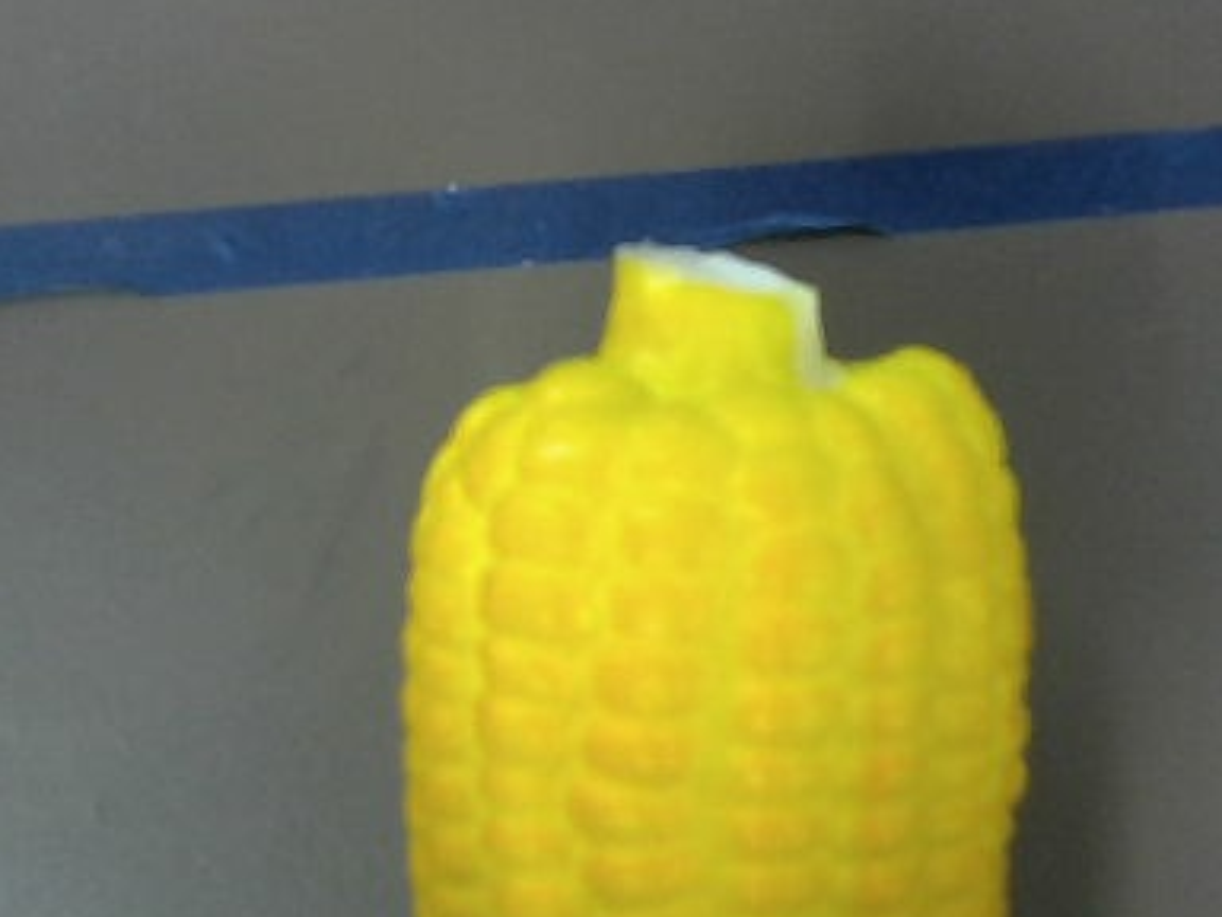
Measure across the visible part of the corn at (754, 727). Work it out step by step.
True size: about 5.3 cm
Edge pixels: (405, 727), (1026, 727)
Size in pixels = 1026 - 405 = 621 px
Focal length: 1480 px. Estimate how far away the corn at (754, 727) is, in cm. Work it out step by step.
Distance = focal length * true size / size in pixels = 1480 * 5.3 / 621 = 12.6 cm
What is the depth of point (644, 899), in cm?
11.7
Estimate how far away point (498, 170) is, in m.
0.199
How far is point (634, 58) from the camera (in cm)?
20.0
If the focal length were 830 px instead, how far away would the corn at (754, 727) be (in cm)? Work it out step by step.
Distance = focal length * true size / size in pixels = 830 * 5.3 / 621 = 7.1 cm
